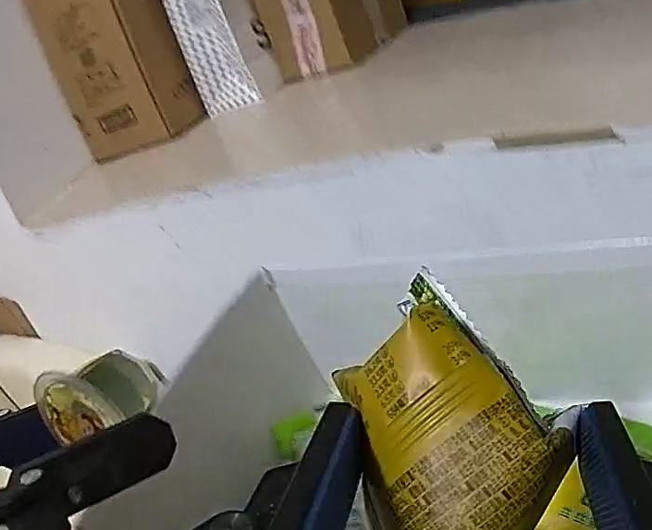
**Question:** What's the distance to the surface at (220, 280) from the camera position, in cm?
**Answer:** 63.1 cm

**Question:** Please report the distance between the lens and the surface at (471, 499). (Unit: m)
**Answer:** 0.103 m

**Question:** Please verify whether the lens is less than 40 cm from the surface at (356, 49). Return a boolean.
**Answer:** False

